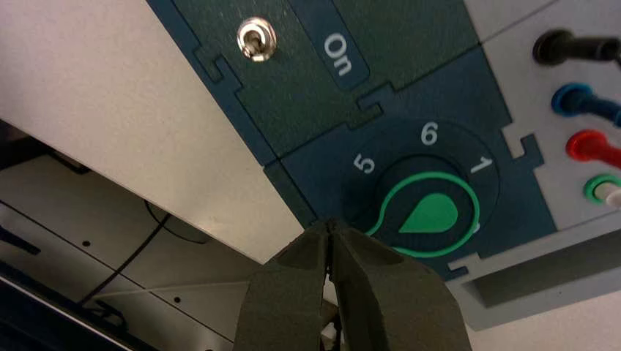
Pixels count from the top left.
Prompt: Seen from the camera, which is farther off, the surface at (455, 42) or the surface at (140, 191)?
Response: surface at (140, 191)

Prompt: Of the green-topped teardrop knob seen at (428, 213) and the surface at (95, 253), which sits deeper in the scene?
Response: surface at (95, 253)

Prompt: How far away does the surface at (513, 43) sit from the point where this was shot? (Unit: millimetres) Just the number.
Response: 122

Prompt: How far from the camera would you say the surface at (381, 322) is? (Unit: millimetres) Just the number.
Response: 70

Prompt: The surface at (400, 281) is how far from the camera? (Unit: millimetres) Just the number.
Response: 78

